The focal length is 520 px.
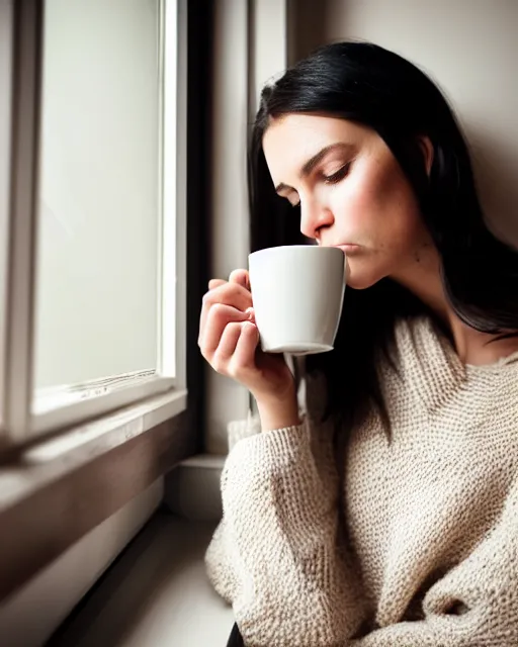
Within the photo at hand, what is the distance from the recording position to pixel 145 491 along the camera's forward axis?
0.73 m

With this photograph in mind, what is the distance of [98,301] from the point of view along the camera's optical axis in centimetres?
62

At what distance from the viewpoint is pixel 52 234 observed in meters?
0.50

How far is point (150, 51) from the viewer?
76 centimetres

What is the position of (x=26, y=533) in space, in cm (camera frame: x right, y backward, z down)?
(-17, -38, 15)

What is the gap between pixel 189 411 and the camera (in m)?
0.82

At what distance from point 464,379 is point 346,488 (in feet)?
0.67

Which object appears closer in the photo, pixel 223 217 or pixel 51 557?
pixel 51 557

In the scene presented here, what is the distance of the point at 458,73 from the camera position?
83 centimetres

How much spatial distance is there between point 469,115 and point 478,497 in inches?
23.0

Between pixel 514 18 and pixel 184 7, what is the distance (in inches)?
19.9

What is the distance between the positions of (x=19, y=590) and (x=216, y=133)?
27.0 inches

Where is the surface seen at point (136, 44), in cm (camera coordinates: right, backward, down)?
(-17, -72, -38)

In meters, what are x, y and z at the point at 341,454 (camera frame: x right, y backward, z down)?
(0.11, -0.72, 0.18)

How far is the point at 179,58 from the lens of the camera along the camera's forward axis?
776mm

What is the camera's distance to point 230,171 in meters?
0.83

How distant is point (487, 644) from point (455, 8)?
2.87 feet

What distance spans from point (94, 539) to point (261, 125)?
1.81ft

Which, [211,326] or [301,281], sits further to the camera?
[211,326]

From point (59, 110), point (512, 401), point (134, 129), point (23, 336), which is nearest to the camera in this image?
point (23, 336)

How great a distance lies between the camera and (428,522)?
58 centimetres

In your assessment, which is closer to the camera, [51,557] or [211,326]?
[51,557]

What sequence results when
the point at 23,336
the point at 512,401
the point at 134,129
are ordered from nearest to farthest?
the point at 23,336 < the point at 512,401 < the point at 134,129
